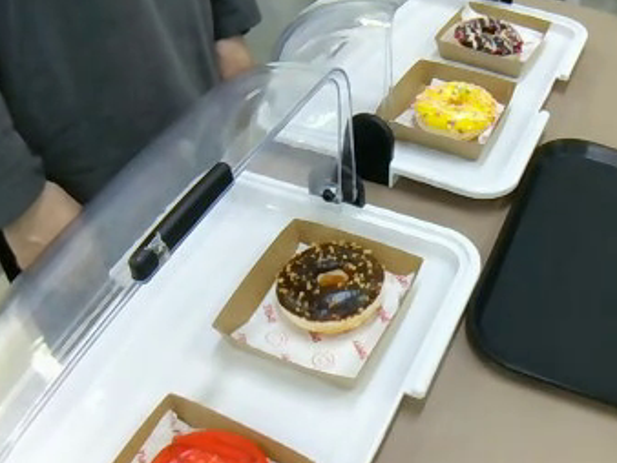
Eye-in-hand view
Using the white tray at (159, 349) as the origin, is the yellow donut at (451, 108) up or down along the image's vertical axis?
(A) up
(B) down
A
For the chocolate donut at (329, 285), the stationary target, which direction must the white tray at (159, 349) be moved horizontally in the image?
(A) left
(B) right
B
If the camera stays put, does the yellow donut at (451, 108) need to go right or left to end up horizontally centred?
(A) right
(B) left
B
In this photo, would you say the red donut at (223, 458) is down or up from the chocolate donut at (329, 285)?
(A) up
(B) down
B
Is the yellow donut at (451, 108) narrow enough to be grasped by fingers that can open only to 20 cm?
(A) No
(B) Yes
B
